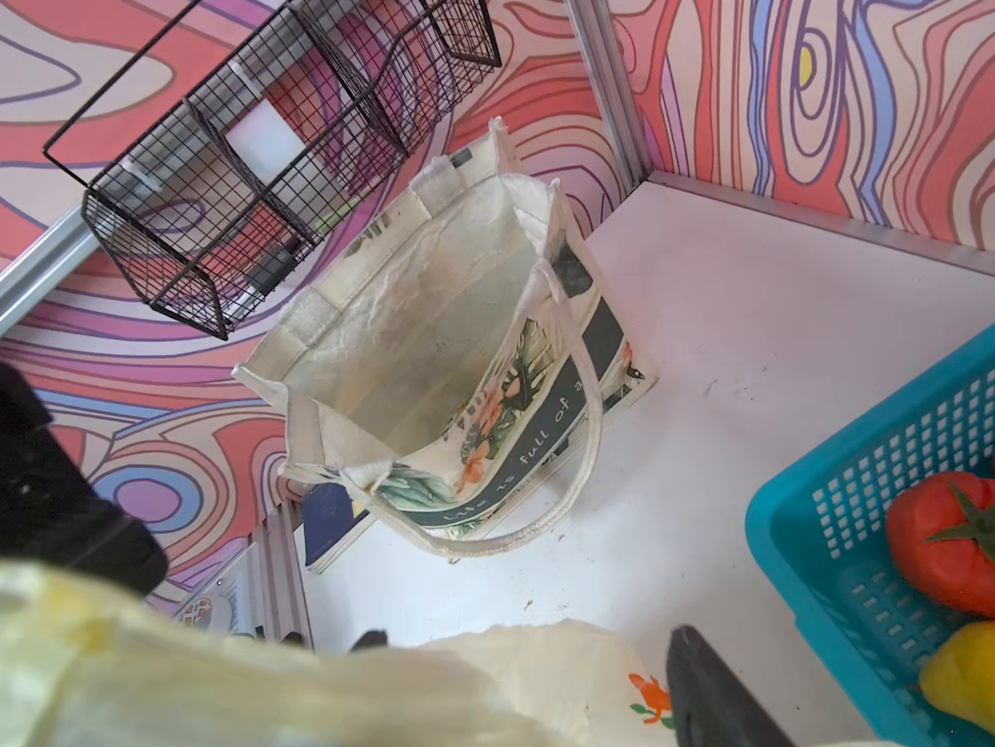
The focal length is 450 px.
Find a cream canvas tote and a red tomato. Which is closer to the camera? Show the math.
Cream canvas tote: at (412, 358), depth ≈ 45.2 cm
Red tomato: at (978, 546), depth ≈ 24.3 cm
Depths: 24.3 < 45.2
Closer: red tomato
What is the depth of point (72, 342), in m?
0.471
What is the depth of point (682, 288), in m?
0.526
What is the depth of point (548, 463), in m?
0.445
